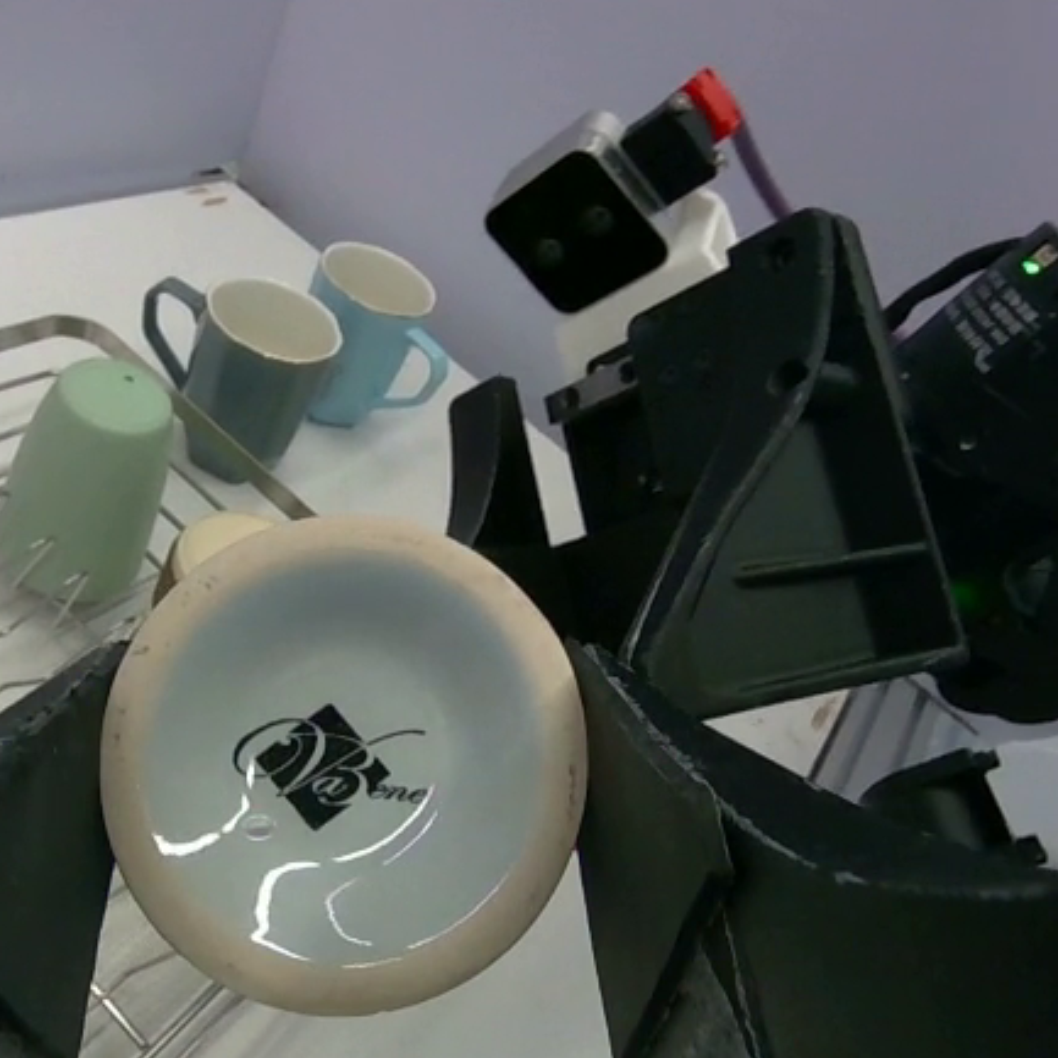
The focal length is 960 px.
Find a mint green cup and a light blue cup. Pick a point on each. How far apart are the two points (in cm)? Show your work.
Mint green cup: pixel (86, 475), depth ≈ 42.6 cm
Light blue cup: pixel (379, 299), depth ≈ 67.8 cm
Difference in the image plane ≈ 19.4 cm
Depth difference = 67.8 - 42.6 = 25.2 cm
Distance = sqrt(difference in the image plane^2 + depth difference^2) = sqrt(19.4^2 + 25.2^2) = 31.8 cm
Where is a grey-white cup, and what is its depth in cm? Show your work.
Location: (267, 340)
Edge pixels: (168, 278), (311, 401)
Apparent size = sqrt((311 - 168)^2 + (401 - 278)^2) = 189 px
True size ≈ 11.4 cm
Depth = focal length * true size / apparent size = 960 * 11.4 / 189 = 57.9 cm
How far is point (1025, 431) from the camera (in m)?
0.252
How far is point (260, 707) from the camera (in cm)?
13.5
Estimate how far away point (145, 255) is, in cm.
75.9
